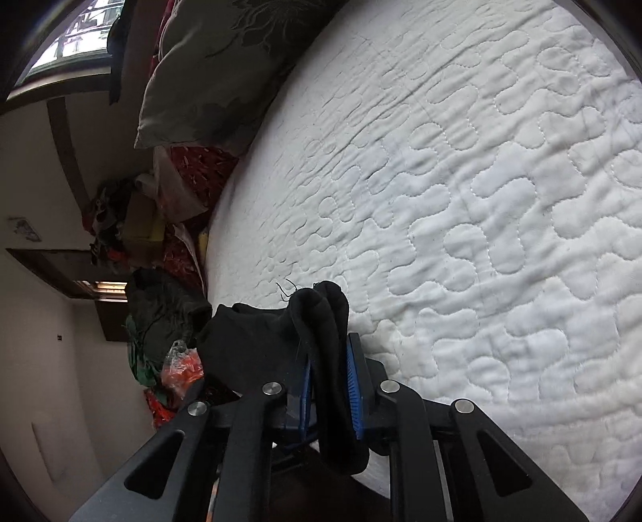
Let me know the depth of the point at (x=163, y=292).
Around 78.2 centimeters.

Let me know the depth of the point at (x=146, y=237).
Around 87.8 centimeters.

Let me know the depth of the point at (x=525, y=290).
Around 7.8 centimeters.

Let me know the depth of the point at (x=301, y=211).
Around 21.9 centimeters.

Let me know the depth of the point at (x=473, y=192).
Around 9.6 centimeters.

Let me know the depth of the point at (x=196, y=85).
Around 27.4 centimeters.

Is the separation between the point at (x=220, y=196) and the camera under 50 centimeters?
No.

